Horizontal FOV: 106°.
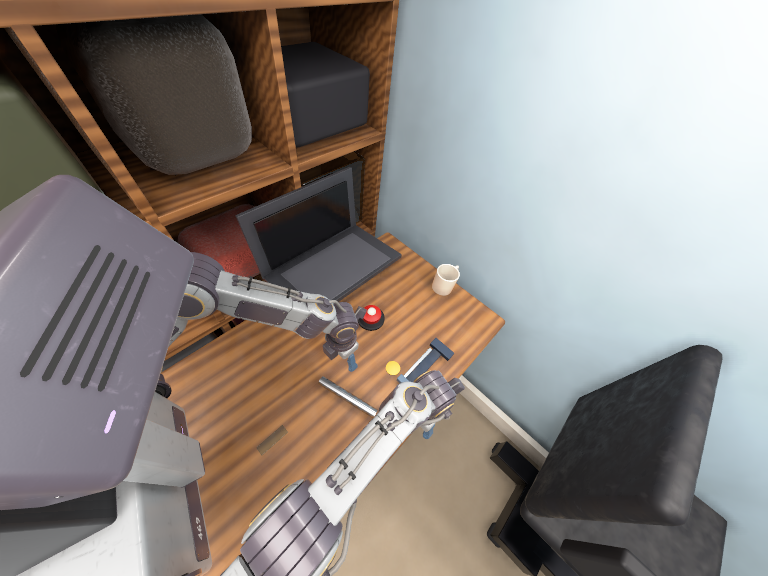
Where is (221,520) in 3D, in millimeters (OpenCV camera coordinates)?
(-354, 507, 630)

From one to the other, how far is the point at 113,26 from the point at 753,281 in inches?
53.34

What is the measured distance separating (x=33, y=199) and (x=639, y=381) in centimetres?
119.1

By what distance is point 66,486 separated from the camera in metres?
0.142

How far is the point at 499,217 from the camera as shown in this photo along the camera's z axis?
935mm

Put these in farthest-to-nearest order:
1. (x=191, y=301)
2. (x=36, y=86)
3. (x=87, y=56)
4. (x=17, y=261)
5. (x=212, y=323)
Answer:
1. (x=212, y=323)
2. (x=36, y=86)
3. (x=87, y=56)
4. (x=191, y=301)
5. (x=17, y=261)

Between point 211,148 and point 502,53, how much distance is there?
2.493 feet

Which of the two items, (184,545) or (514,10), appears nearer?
(184,545)

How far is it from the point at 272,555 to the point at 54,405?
246mm

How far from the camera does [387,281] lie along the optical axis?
107.3 cm

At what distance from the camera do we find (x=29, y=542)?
0.933 feet

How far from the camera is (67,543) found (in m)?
0.335

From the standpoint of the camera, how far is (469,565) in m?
1.210

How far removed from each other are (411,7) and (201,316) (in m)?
0.946

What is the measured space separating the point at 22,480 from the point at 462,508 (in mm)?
1598

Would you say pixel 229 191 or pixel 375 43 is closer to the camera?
pixel 229 191

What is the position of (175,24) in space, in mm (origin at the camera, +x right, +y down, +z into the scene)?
(-424, -536, 588)

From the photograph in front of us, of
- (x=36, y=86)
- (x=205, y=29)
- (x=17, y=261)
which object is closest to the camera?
(x=17, y=261)

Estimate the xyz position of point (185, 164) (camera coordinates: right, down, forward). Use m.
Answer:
(-0.501, -0.312, 0.729)

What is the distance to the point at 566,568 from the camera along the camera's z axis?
1129 millimetres

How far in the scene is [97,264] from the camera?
0.184 meters

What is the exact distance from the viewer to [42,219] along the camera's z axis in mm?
166
